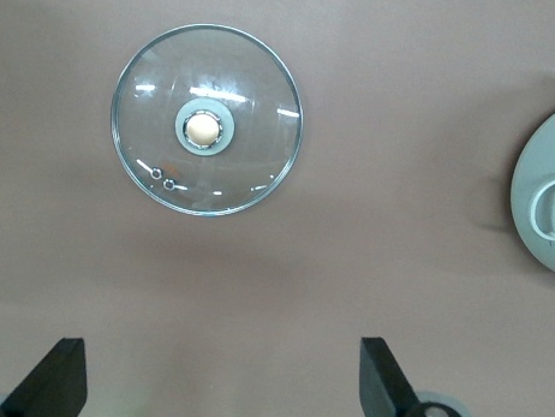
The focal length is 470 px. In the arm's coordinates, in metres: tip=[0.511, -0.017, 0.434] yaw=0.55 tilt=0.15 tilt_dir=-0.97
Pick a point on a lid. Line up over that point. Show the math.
Lid: at (208, 113)
Going straight down, the gripper lands at: (242, 141)
Offset right in the picture ≈ -0.038 m
Offset up in the picture ≈ 0.041 m
Picture right, in the arm's axes = (cos(yaw), sin(yaw)) = (cos(0.55), sin(0.55)) = (0.853, 0.523)
Picture up, in the arm's axes = (-sin(yaw), cos(yaw)) = (-0.523, 0.853)
Move = offset right × picture right + offset up × picture up = -0.038 × (0.853, 0.523) + 0.041 × (-0.523, 0.853) = (-0.054, 0.015) m
New position = tip + move = (0.511, -0.017) + (-0.054, 0.015) = (0.457, -0.002) m
Distance to move = √((-0.054)² + 0.015²) = 0.056 m
Lined up to begin with (within 0.02 m)? 0.056 ≥ 0.02, so no
